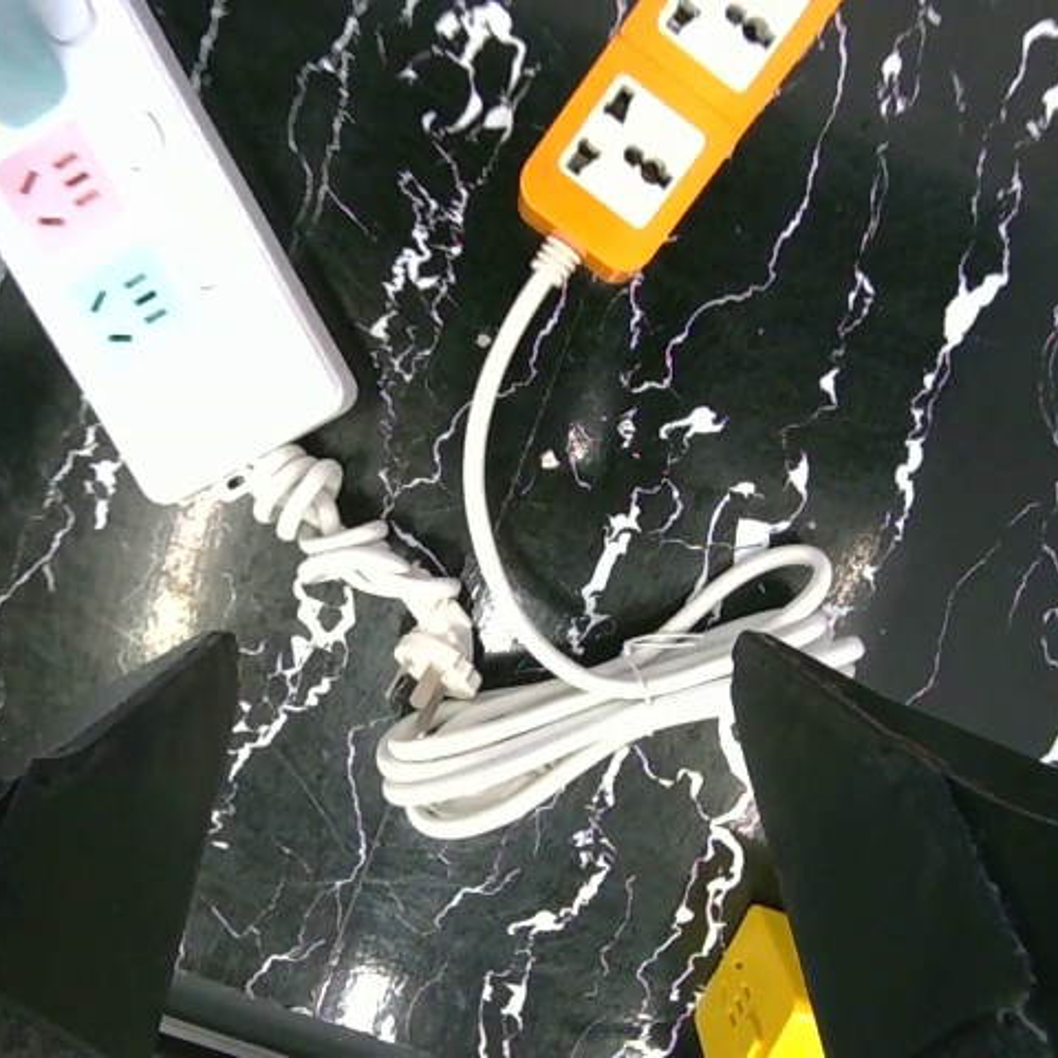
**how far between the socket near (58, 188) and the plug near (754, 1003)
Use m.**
That's roughly 0.37 meters.

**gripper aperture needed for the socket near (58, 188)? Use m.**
Approximately 0.03 meters.

